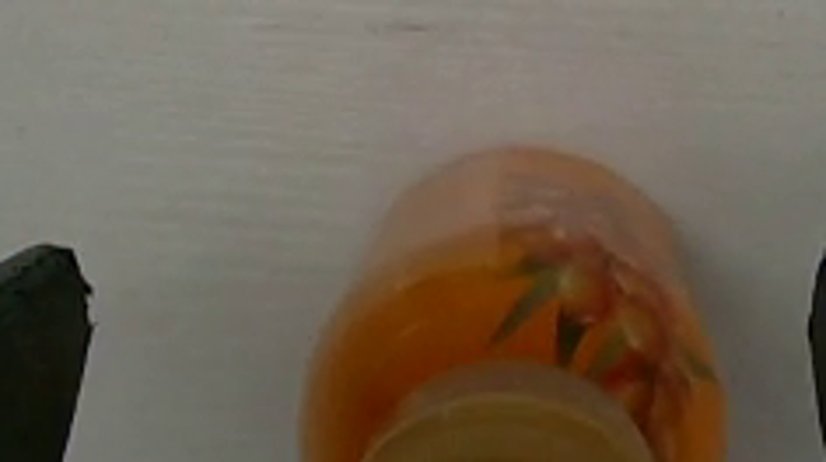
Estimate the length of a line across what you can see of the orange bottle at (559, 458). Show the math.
Actual size: about 5.8 cm
Endpoints: (306, 458), (722, 458)
Size in pixels = 722 - 306 = 416 px
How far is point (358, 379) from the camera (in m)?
0.185
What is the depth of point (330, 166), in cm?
26.3
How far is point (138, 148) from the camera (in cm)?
26.3
